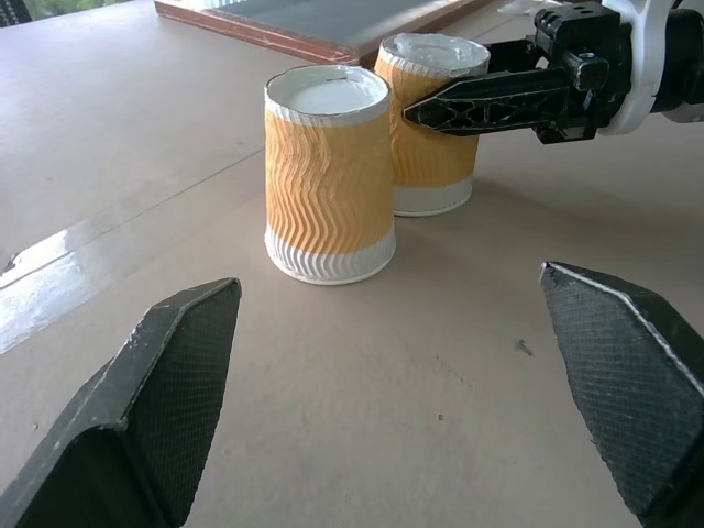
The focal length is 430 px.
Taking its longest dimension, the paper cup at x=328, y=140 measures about 0.104 m.
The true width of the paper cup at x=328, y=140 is 0.061 m.
